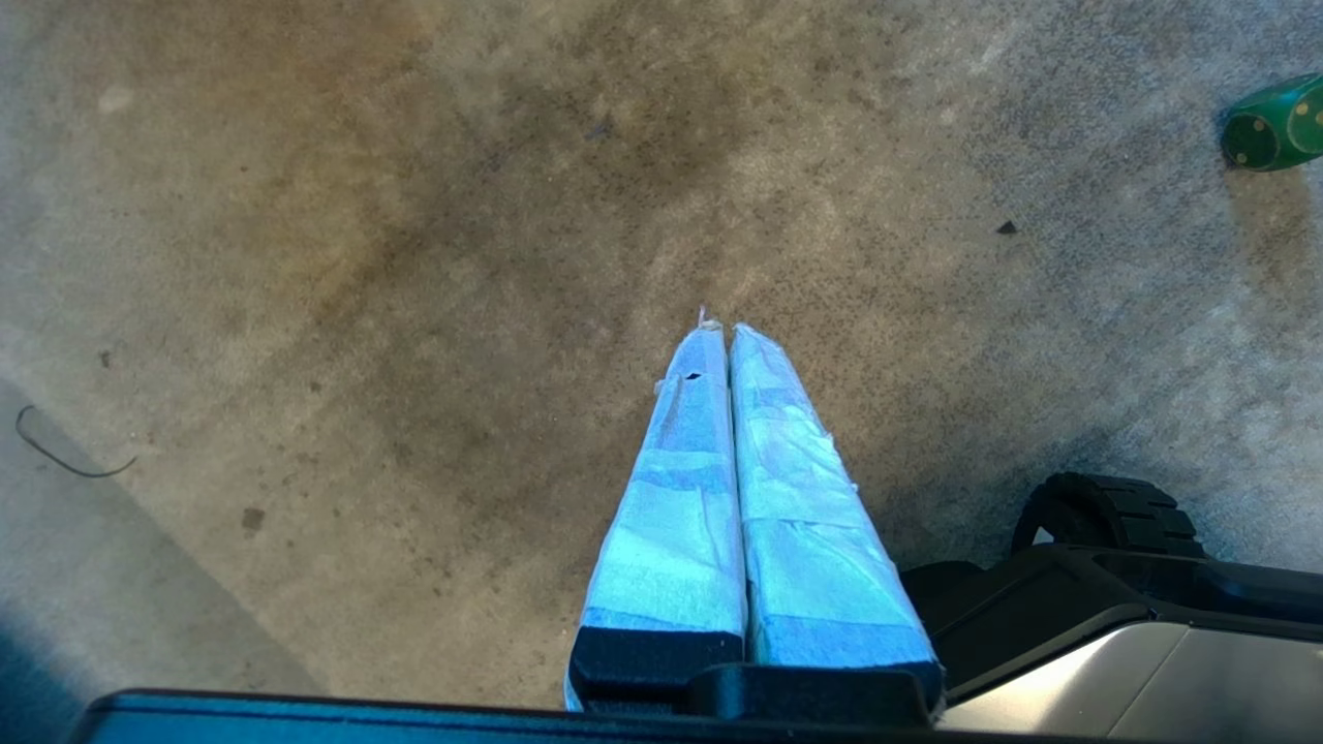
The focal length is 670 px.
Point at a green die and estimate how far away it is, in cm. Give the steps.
Location: (1270, 135)
Edges: (1270, 86), (1270, 171)
Apparent span = 171 - 86 = 85 px
Real span ≈ 5.6 cm
Depth = focal length * real span / apparent span = 670 * 5.6 / 85 = 44.1 cm
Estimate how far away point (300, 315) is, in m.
0.531
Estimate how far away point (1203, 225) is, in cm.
50.3
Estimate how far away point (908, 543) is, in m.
0.569
